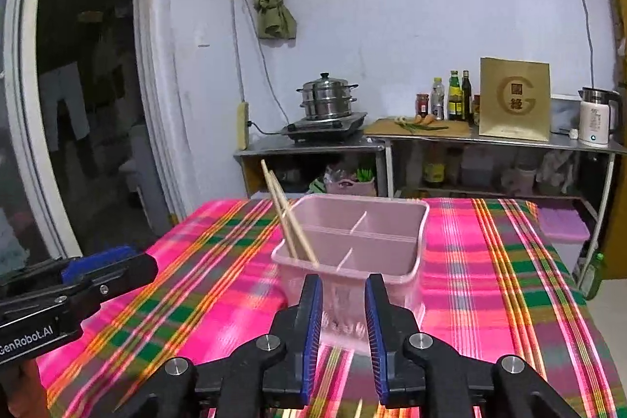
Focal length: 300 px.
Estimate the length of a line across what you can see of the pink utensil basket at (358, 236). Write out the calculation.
True size ≈ 17.2 cm
Edges: (344, 348), (352, 195)
Size in pixels = sqrt((352 - 344)^2 + (348 - 195)^2) = 153 px
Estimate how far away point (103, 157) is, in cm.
234.0
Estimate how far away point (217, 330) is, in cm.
34.3
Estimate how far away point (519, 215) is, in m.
0.527
